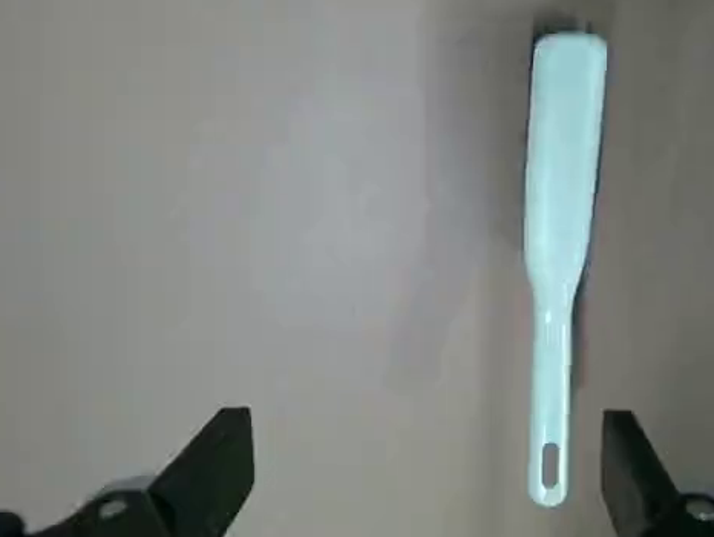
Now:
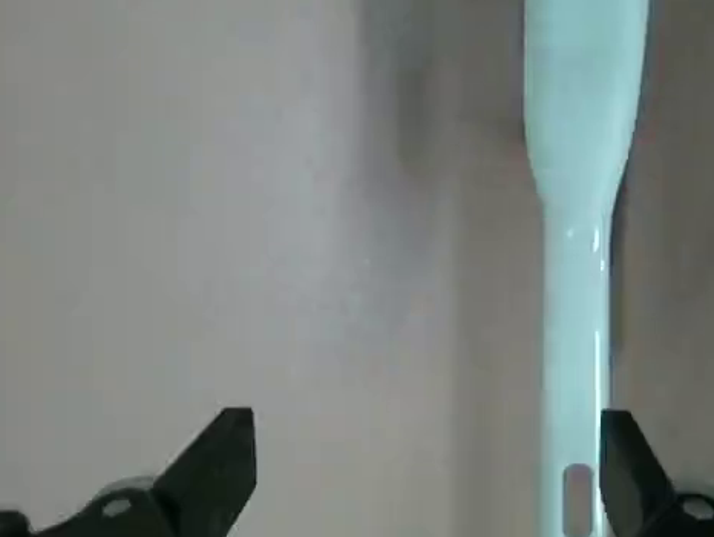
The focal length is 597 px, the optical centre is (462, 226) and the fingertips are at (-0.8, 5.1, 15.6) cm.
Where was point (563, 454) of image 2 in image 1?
[542, 438]
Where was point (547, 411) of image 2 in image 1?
[533, 415]
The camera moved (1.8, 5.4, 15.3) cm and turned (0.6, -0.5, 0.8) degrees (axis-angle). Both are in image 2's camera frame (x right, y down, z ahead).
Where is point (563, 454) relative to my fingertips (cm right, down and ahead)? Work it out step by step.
In image 1: (542, 438)
Lens distortion: small, but the point shifts too little to triangulate reliably
Depth by eye ≈ 24.1 cm
Right of the camera = (x - centre x) * depth / focal length = (563 - 462) * 24.1 / 597 = 4.1 cm
Down from the camera = (y - centre y) * depth / focal length = (454 - 226) * 24.1 / 597 = 9.2 cm
From the fingertips = (right, down, depth) - fingertips = (4.1, 9.2, 24.1) - (-0.8, 5.1, 15.6) = (4.9, 4.1, 8.5) cm
Between the fingers? no
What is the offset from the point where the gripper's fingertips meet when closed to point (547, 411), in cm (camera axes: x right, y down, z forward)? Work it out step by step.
In image 1: (533, 415)
Lens distortion: small, but the point shifts too little to triangulate reliably
Depth by eye ≈ 24.0 cm
Right of the camera = (x - centre x) * depth / focal length = (547 - 462) * 24.0 / 597 = 3.4 cm
Down from the camera = (y - centre y) * depth / focal length = (411 - 226) * 24.0 / 597 = 7.4 cm
From the fingertips = (right, down, depth) - fingertips = (3.4, 7.4, 24.0) - (-0.8, 5.1, 15.6) = (4.2, 2.3, 8.4) cm
Between the fingers? no
